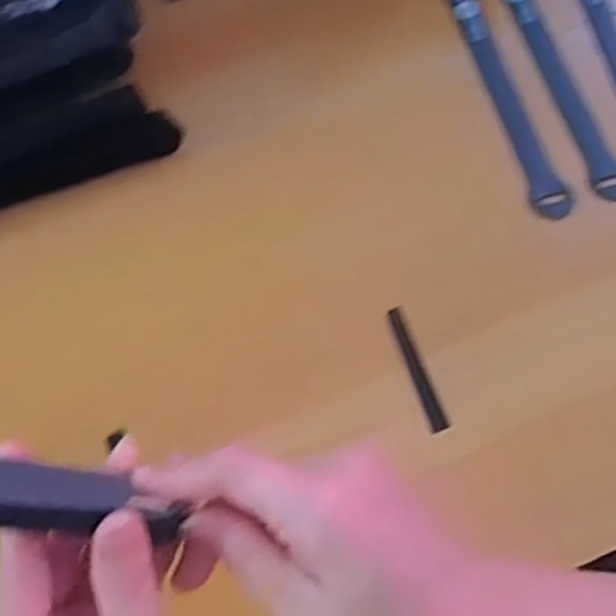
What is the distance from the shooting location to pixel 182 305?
0.491 m

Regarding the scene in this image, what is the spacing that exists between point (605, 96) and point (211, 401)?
1.068ft

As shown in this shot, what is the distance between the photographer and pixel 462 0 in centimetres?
49.2

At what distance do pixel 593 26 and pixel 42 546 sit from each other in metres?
0.454

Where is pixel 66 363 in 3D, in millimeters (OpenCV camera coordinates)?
(-145, 31, 465)

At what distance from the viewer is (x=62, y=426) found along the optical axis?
46.2 cm

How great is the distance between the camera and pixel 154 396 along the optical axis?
48.0cm

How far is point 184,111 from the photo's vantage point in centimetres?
48.9

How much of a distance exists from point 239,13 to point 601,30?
9.78 inches

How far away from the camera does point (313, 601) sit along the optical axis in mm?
263

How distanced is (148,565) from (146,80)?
321mm

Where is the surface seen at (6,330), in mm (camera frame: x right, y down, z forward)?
(-176, 11, 454)

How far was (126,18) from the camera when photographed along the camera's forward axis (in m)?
0.415

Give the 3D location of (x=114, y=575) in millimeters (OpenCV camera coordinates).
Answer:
(-65, 90, 270)

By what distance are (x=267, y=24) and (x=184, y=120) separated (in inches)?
3.37

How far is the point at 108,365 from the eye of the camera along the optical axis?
1.552 ft

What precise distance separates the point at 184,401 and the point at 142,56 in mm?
225

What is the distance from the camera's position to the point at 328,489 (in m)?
0.260
